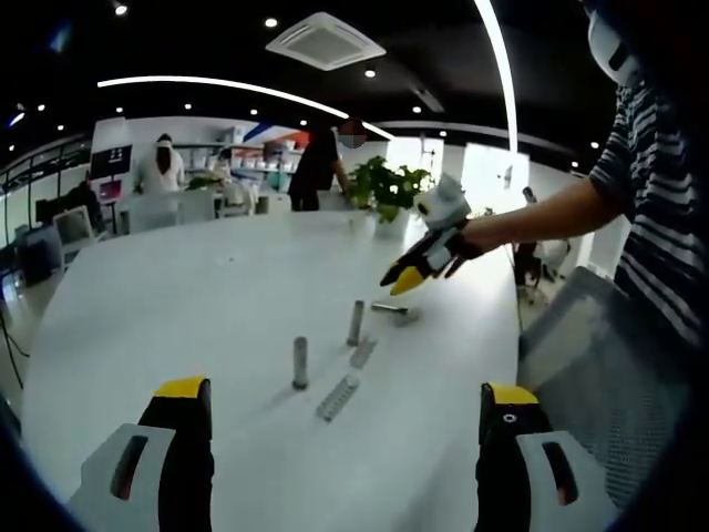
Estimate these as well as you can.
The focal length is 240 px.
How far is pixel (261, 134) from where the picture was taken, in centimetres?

420.2 centimetres

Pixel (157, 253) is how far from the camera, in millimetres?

491 millimetres

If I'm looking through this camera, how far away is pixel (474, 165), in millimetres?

4065 millimetres

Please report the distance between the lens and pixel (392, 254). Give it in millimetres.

698 millimetres

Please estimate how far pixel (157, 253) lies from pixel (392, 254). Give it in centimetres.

69.7 centimetres

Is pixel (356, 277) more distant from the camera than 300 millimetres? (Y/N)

Y

